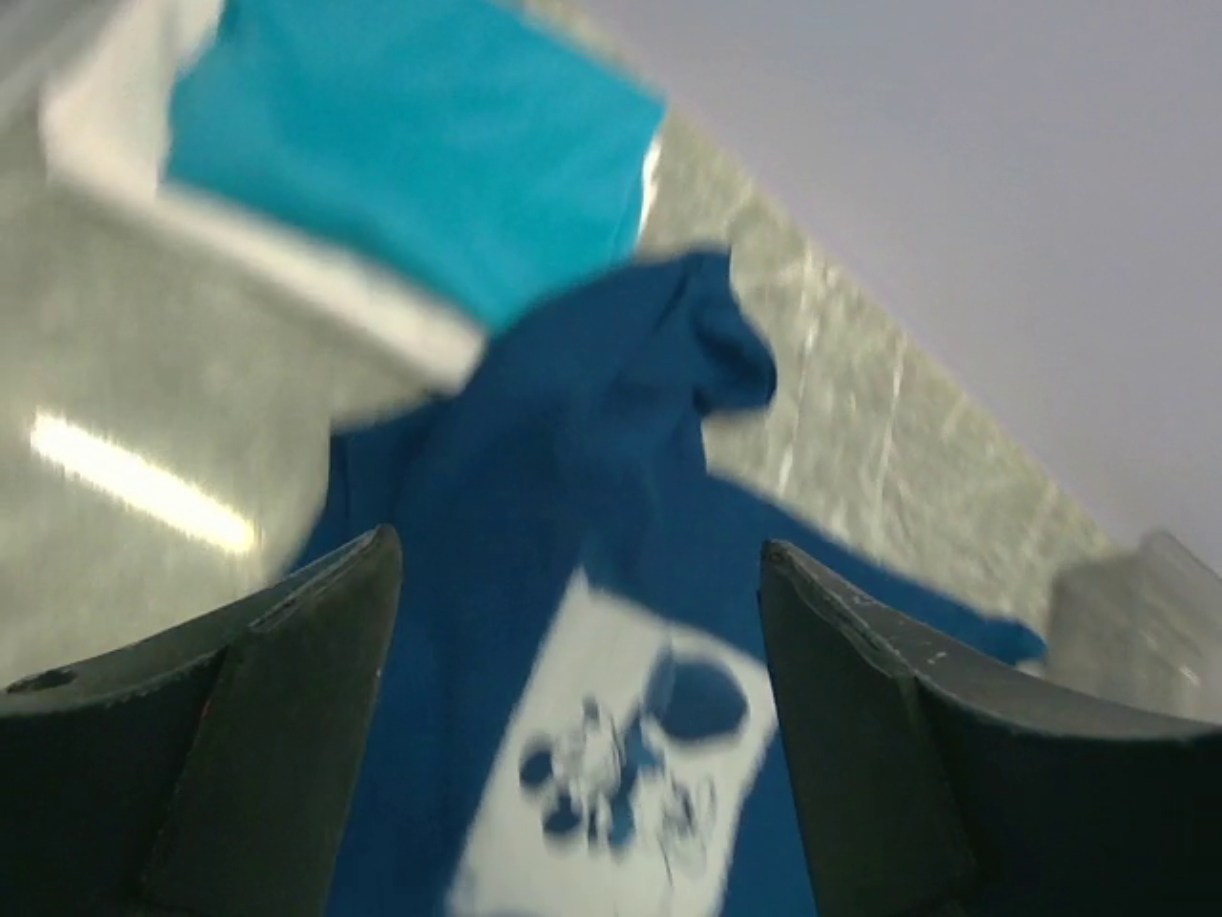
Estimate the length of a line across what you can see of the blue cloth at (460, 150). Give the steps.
True size ≈ 23.9 cm
Edges: (215, 35), (637, 233)
Size in pixels = √((637 - 215)² + (233 - 35)²) = 466 px
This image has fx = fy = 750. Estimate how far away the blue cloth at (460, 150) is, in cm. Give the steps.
Distance = focal length × true size / size in pixels = 750 × 23.9 / 466 = 38.5 cm
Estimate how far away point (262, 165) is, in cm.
33.1
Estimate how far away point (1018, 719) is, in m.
0.064
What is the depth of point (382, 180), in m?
0.356
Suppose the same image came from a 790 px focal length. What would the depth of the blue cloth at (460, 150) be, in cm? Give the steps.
Distance = focal length × true size / size in pixels = 790 × 23.9 / 466 = 40.5 cm
